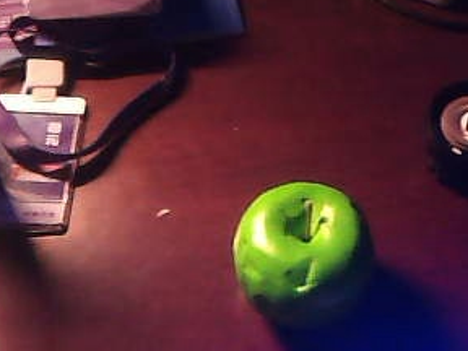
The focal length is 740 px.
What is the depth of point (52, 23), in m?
0.549
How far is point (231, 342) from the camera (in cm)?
43.7
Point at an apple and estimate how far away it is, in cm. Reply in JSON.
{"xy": [303, 254], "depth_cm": 39.5}
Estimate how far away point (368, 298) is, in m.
0.455
